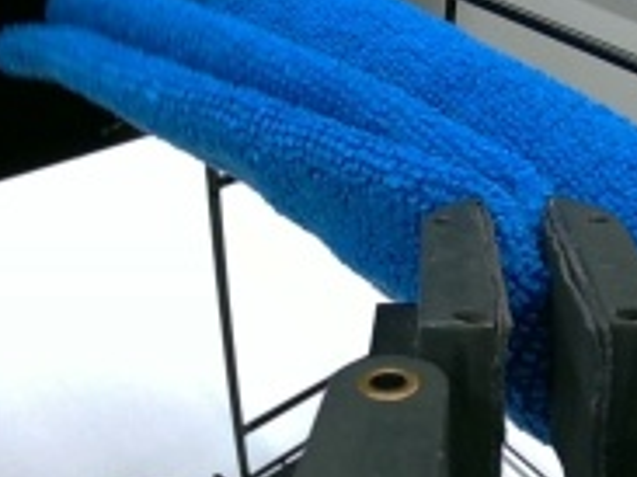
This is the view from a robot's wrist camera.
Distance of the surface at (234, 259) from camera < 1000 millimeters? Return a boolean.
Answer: True
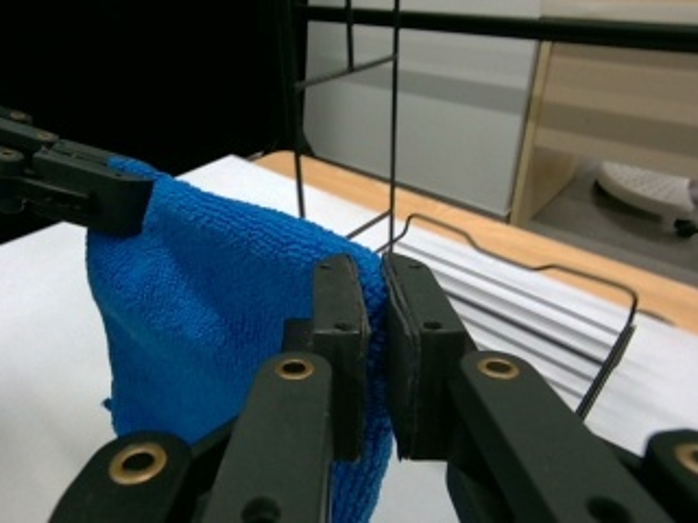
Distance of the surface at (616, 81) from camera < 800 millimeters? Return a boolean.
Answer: False
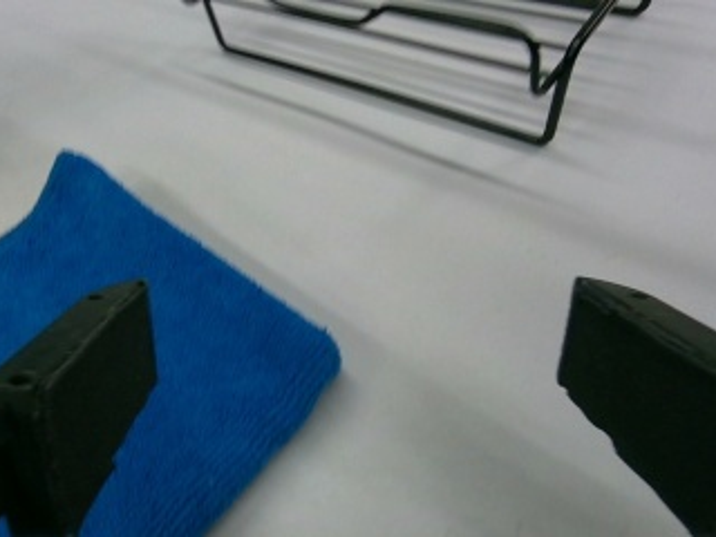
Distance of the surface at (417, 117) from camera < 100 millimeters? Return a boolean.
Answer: False
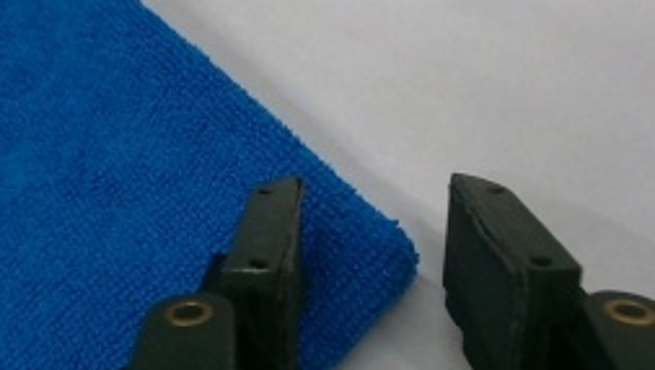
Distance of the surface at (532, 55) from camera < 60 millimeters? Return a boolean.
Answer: False
